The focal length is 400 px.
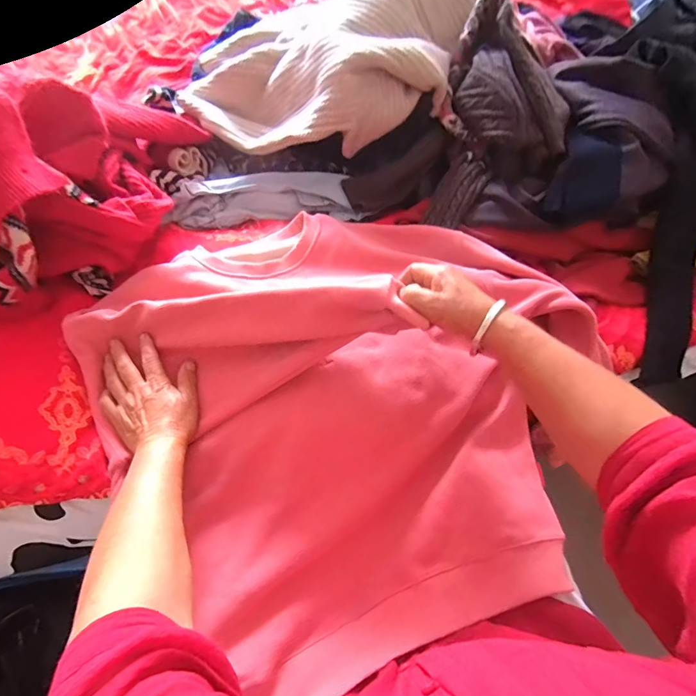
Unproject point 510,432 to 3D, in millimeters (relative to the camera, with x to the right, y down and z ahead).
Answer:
(207, 111, 511)

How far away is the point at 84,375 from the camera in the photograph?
1.537ft

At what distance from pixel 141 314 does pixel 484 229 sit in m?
0.50

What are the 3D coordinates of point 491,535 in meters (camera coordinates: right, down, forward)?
(0.164, 0.217, 0.447)

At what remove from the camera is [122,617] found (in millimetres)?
232

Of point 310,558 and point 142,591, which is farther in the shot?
point 310,558

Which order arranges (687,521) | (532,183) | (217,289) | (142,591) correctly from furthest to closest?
1. (532,183)
2. (217,289)
3. (687,521)
4. (142,591)

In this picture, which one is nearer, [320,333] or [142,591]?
[142,591]

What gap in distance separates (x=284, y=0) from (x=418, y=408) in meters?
1.10

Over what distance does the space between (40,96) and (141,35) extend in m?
0.62

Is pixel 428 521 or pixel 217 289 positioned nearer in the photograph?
pixel 428 521

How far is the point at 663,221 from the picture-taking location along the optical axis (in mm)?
626

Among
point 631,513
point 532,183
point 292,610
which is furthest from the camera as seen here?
point 532,183

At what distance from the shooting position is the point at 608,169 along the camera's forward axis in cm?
59.8

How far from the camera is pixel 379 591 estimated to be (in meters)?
0.43

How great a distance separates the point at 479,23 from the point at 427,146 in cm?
19.1

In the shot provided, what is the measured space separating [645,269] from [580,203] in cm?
13.8

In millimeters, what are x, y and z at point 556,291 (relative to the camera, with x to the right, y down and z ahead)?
(256, -67, 509)

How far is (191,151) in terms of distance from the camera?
68.7 cm

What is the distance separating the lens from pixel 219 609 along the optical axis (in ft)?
1.24

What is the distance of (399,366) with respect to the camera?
507 mm

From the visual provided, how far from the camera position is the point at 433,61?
0.61 m

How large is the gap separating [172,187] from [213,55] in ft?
0.87
